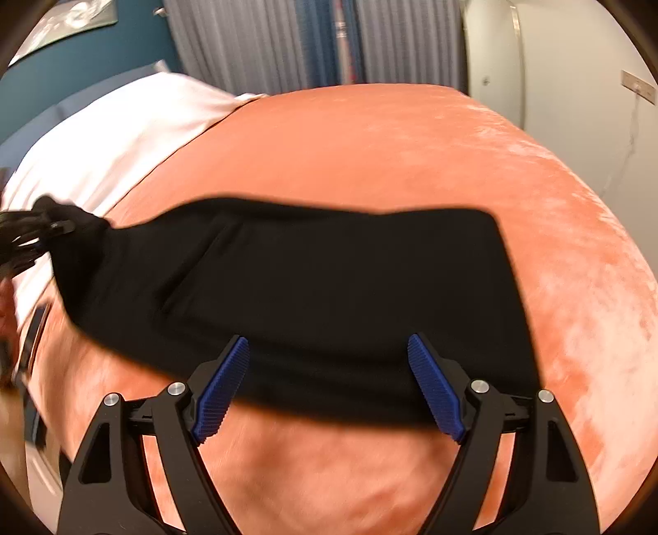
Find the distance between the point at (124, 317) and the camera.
0.201 m or so.
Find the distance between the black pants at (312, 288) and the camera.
0.197 m or so.
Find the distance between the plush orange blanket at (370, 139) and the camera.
0.456 m or so.
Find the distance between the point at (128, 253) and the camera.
0.273 m or so.
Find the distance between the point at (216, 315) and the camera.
0.189 m or so.
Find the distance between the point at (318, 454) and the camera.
0.123 m or so.
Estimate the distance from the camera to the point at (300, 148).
Looks like 0.467 m.
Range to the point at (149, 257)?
0.257 m from the camera.
